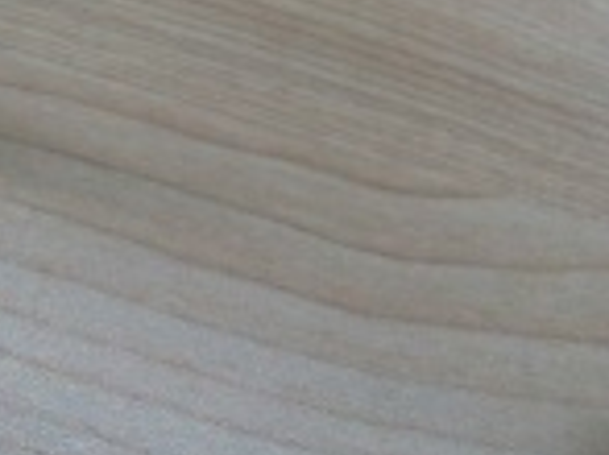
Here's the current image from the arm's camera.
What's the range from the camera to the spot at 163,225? Close to 11.4cm.
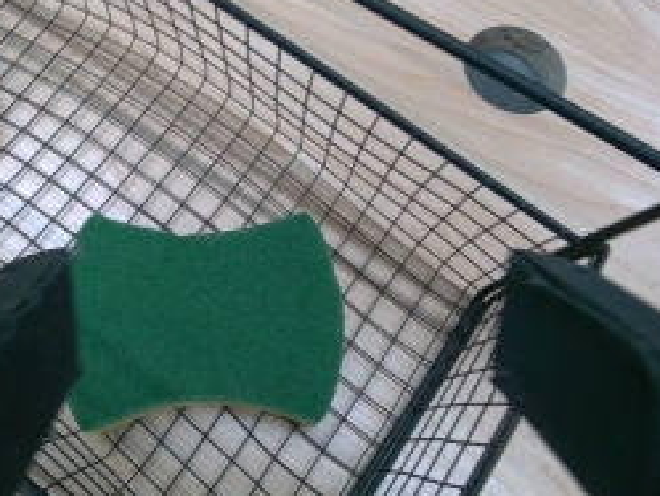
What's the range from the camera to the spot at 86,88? Close to 24.4cm.
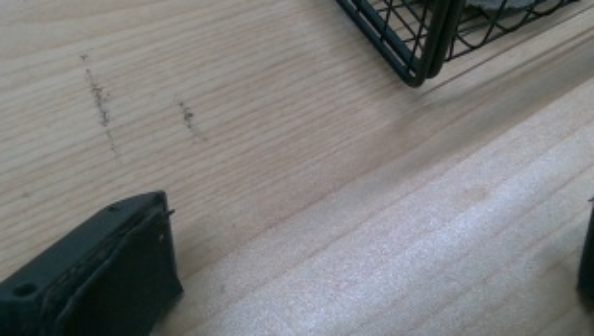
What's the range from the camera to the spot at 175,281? Close to 9.7cm.
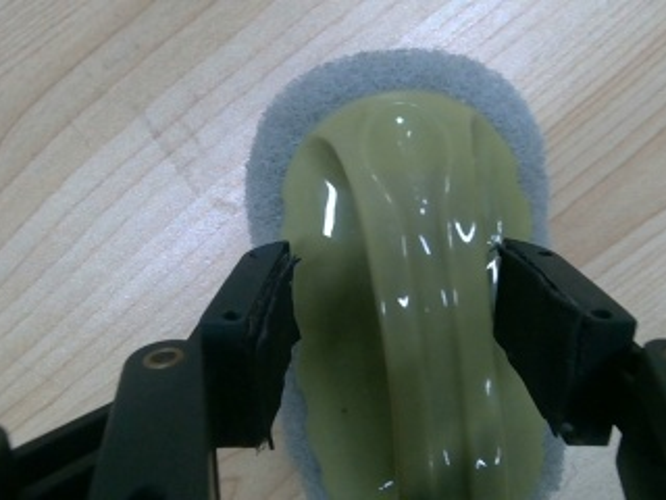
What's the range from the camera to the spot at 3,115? Close to 14.1cm.
